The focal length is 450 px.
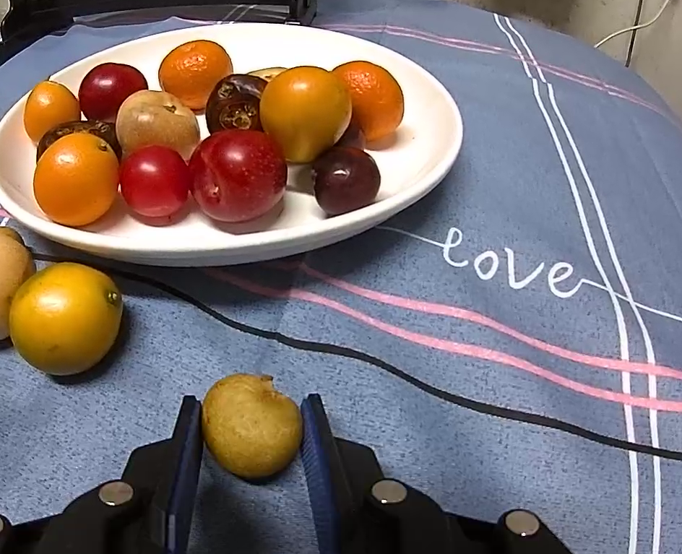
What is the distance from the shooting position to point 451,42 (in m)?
0.376

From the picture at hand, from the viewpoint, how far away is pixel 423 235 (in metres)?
0.199

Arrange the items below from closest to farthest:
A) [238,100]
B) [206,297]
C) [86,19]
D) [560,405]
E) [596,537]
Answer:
[596,537] → [560,405] → [206,297] → [238,100] → [86,19]

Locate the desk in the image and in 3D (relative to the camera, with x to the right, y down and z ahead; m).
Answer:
[512,402], at (0.062, 0.042, 0.144)

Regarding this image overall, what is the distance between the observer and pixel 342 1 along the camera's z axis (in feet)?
1.527

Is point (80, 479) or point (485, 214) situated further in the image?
point (485, 214)

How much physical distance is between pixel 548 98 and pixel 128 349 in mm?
345

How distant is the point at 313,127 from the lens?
0.172 meters

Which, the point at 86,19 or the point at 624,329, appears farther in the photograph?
the point at 86,19

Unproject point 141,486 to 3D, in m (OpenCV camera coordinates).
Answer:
(-0.037, 0.041, 0.073)

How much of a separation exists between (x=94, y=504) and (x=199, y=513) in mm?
55

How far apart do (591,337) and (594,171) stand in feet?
0.462

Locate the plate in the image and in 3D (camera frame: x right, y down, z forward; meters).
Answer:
[426,113], at (0.052, -0.092, 0.239)

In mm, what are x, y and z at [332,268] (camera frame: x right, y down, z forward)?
(-3, -4, 182)

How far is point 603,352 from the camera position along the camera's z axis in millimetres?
159

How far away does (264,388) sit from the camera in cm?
11.6

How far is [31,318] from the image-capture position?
115 mm

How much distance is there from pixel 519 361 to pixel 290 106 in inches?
5.16

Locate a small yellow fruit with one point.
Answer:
(252, 425)

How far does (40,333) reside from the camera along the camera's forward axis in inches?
4.54
